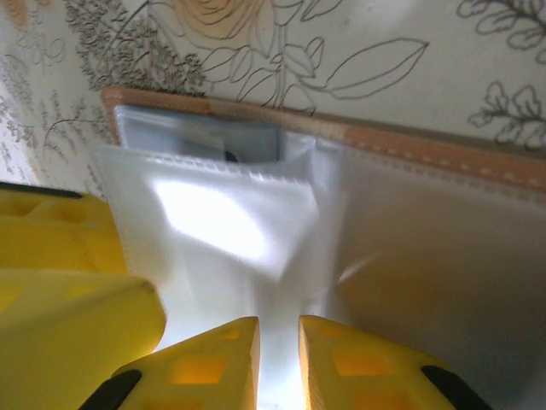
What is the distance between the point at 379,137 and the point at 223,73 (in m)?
0.05

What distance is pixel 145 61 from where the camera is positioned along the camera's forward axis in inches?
4.26

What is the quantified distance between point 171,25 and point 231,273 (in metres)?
0.07

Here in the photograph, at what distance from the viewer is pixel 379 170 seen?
6.6cm

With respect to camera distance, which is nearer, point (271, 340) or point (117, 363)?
point (117, 363)

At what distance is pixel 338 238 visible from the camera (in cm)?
7.6

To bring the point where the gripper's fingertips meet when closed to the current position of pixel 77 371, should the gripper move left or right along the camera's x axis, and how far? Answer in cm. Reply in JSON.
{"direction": "left", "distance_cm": 3.6}

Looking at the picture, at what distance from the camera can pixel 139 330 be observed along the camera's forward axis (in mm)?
68

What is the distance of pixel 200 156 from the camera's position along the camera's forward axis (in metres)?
0.09

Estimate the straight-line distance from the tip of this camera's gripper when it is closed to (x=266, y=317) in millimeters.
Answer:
6

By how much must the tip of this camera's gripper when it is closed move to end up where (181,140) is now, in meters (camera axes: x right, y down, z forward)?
(-0.028, -0.054, 0.001)

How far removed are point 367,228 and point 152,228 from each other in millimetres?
72

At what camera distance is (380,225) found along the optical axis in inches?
2.74

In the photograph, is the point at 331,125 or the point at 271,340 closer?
the point at 331,125

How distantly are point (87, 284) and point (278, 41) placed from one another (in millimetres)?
64

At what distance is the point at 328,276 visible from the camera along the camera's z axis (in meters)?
0.08

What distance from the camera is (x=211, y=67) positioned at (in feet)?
0.29

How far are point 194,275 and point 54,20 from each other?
0.410ft

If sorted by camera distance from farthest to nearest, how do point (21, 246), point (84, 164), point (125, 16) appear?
point (84, 164) → point (125, 16) → point (21, 246)

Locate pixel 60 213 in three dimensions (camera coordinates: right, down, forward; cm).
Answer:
(-6.1, 0.2, 9.4)

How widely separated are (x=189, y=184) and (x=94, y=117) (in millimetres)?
90

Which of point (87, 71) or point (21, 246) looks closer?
point (21, 246)

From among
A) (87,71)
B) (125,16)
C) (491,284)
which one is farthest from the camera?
(87,71)

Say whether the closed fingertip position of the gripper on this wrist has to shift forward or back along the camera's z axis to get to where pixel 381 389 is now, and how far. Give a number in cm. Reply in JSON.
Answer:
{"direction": "back", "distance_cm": 3.5}

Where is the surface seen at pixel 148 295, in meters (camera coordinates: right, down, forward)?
(-0.027, 0.019, 0.070)

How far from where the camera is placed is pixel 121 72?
0.395 feet

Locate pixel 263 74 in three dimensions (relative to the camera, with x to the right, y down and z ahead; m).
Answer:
(-0.003, -0.031, 0.079)
